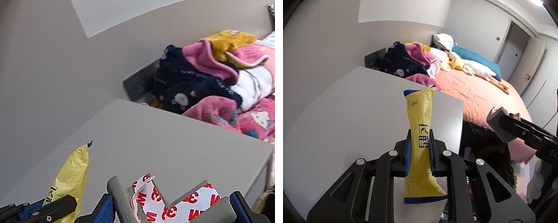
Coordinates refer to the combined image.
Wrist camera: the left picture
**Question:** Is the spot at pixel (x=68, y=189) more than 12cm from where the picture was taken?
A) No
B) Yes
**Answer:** B

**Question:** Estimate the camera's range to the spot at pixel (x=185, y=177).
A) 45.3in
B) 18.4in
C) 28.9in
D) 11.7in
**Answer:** D

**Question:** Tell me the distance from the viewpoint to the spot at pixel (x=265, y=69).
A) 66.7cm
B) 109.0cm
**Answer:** A

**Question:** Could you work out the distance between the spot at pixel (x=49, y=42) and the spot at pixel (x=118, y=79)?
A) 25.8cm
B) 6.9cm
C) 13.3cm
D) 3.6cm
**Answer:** A

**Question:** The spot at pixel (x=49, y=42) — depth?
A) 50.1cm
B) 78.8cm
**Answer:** A

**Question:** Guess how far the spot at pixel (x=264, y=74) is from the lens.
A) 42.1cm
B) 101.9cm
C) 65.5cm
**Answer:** C

